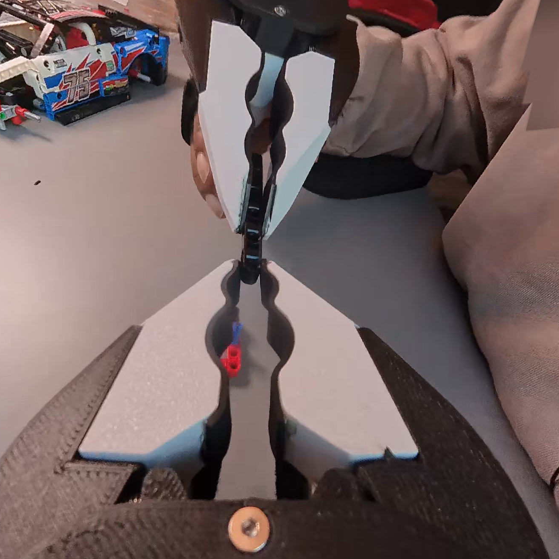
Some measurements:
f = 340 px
Which is closer to where the photo was taken from, point (x=347, y=65) or point (x=289, y=194)? Tell me briefly.
Point (x=289, y=194) is closer.
Report the point-to-point distance between point (x=375, y=448) and point (x=347, y=65). [centimeters] Tell me briefly.
Roughly 18.8 cm in a straight line.
From this vantage point, how far off is point (x=97, y=202)? [centimeters] Tell me briefly.
25.8 cm, roughly.
Going by depth from the camera, is point (x=28, y=289) the nearer one relative to point (x=331, y=452)? Return a boolean.
False
what's the real distance point (x=289, y=194) to point (x=97, y=202)
[centimeters] Tell me briefly.
Estimated: 17.8 cm.
Report the depth value at point (x=187, y=406). [centimeters] Tell me briefly.
About 7.0 cm.
From this vantage point, how far off is point (x=375, y=448)? [centimeters] Tell me briefly.
Around 6.5 cm.
